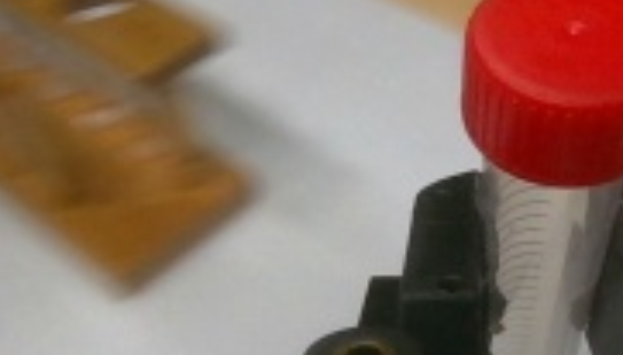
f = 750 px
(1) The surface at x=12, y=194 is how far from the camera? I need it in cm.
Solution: That's 32.2 cm.
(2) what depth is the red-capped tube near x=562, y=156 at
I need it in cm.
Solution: Maybe 5.8 cm.
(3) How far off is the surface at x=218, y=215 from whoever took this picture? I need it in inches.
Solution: 12.3 in.
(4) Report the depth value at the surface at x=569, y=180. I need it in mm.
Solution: Roughly 60 mm.
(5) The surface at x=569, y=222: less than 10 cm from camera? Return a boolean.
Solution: true
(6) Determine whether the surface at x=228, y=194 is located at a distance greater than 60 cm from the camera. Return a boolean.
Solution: false
